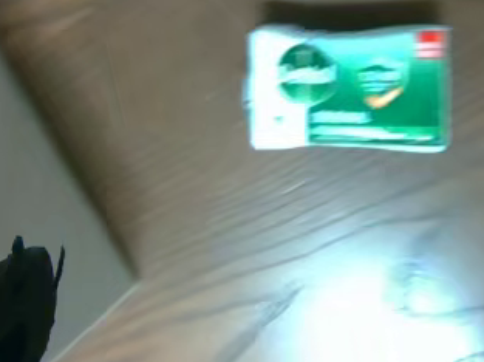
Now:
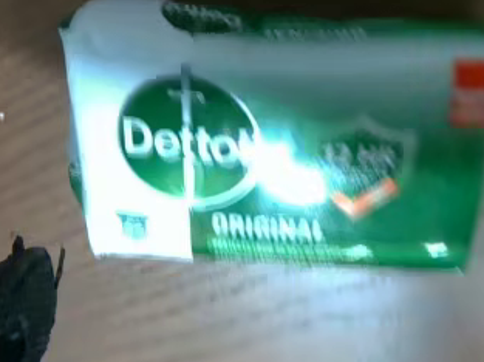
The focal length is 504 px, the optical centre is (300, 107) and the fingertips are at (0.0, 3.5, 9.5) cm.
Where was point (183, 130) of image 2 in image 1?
[303, 68]
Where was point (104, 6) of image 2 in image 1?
[270, 25]
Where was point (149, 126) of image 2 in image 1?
[289, 68]
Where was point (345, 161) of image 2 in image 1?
[374, 79]
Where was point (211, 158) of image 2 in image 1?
[316, 80]
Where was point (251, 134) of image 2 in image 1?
[332, 68]
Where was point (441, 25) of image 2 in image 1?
[415, 22]
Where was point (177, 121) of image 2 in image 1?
[301, 64]
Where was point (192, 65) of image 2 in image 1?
[308, 41]
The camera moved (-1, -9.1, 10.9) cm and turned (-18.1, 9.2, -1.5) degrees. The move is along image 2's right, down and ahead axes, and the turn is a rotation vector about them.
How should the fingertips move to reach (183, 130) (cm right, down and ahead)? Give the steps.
Match in image 1: (303, 68)
Lens distortion: small
Without the rotation = (303, 68) rotated by (18.1, -9.2, 1.5) degrees = (221, -105)
Disparity in y = -105 − 130 = -235 px
Pixels from centre = -105 − 107 = -212 px
Depth = (focal length × move down − pixels from centre × move ahead) ÷ disparity = (504 × (-9.1) − (-212) × 10.9) ÷ (-235) = (-4586.4 − (-2310.8)) ÷ (-235) = -2275.6 ÷ (-235) = 9.7 cm
Right of the camera = (x − centre x) × depth ÷ focal length = (183 − 300) × 9.7 ÷ 504 = -2.3 cm
Down from the camera = (y − centre y) × depth ÷ focal length = (130 − 107) × 9.7 ÷ 504 = 0.4 cm
From the fingertips = (right, down, depth) − fingertips = (-2.3, 0.4, 9.7) − (0.0, 3.5, 9.5) = (-2.3, -3.1, 0.2) cm
Between the fingers? no
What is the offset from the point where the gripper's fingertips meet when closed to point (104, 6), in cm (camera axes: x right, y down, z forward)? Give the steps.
Match in image 1: (270, 25)
Lens distortion: small
Without the rotation = (270, 25) rotated by (18.1, -9.2, 1.5) degrees = (183, -160)
Disparity in y = -160 − 6 = -166 px
Pixels from centre = -160 − 107 = -267 px
Depth = (focal length × move down − pixels from centre × move ahead) ÷ disparity = (504 × (-9.1) − (-267) × 10.9) ÷ (-166) = (-4586.4 − (-2910.3)) ÷ (-166) = -1676.1 ÷ (-166) = 10.1 cm
Right of the camera = (x − centre x) × depth ÷ focal length = (104 − 300) × 10.1 ÷ 504 = -3.9 cm
Down from the camera = (y − centre y) × depth ÷ focal length = (6 − 107) × 10.1 ÷ 504 = -2.0 cm
From the fingertips = (right, down, depth) − fingertips = (-3.9, -2.0, 10.1) − (0.0, 3.5, 9.5) = (-3.9, -5.5, 0.6) cm
Between the fingers? no
